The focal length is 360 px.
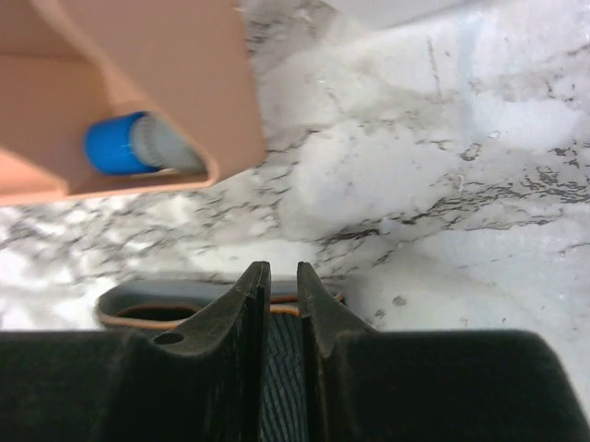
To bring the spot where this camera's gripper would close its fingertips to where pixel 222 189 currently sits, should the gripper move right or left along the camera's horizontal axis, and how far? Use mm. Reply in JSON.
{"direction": "left", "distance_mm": 32}

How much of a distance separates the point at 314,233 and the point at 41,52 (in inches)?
5.43

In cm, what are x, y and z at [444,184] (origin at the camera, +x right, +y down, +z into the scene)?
(5.8, -1.5, 14.2)

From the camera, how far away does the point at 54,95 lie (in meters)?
0.16

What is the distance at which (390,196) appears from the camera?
152mm

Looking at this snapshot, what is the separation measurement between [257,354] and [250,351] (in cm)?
1.4

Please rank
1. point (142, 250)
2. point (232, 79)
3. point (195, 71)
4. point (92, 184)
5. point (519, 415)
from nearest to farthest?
1. point (519, 415)
2. point (195, 71)
3. point (232, 79)
4. point (92, 184)
5. point (142, 250)

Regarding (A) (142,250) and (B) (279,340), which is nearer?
(B) (279,340)

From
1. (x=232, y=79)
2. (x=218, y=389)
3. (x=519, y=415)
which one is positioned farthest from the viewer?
(x=232, y=79)

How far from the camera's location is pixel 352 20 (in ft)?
0.44

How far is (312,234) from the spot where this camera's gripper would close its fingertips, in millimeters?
29

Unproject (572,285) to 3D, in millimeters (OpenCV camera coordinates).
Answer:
(106, 24, 138)

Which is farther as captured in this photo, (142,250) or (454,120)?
(142,250)

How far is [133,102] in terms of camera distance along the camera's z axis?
0.18 metres

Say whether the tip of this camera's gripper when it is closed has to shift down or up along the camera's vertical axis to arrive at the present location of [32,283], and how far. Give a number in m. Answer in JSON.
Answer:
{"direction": "down", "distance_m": 0.026}

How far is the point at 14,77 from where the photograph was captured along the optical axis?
14.2cm

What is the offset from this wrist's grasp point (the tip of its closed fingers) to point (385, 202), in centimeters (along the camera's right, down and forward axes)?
(4.3, -2.9, 0.4)

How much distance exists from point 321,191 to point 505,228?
7.6cm

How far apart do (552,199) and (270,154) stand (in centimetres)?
11.3

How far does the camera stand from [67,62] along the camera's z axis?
0.16m

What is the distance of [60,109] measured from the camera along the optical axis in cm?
15.9

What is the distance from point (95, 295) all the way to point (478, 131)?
0.824ft

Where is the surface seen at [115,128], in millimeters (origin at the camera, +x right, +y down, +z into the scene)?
(-80, -42, 157)

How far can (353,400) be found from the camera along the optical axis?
0.095ft

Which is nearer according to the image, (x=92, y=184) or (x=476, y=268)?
(x=476, y=268)

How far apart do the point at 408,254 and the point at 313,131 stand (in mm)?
67

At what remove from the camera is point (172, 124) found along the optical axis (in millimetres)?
108
